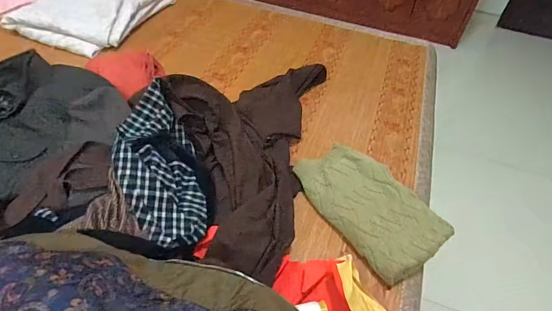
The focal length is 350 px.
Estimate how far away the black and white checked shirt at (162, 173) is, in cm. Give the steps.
Endpoints: (130, 113), (195, 244)
True size ≈ 29.4 cm
Apparent size = √((195 - 130)² + (244 - 113)²) = 146 px
Depth = focal length · true size / apparent size = 350 · 29.4 / 146 = 70.5 cm
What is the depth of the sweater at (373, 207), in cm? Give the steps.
Endpoints: (299, 160), (413, 274)
True size ≈ 38.0 cm
Apparent size = √((413 - 299)² + (274 - 160)²) = 161 px
Depth = focal length · true size / apparent size = 350 · 38.0 / 161 = 82.6 cm
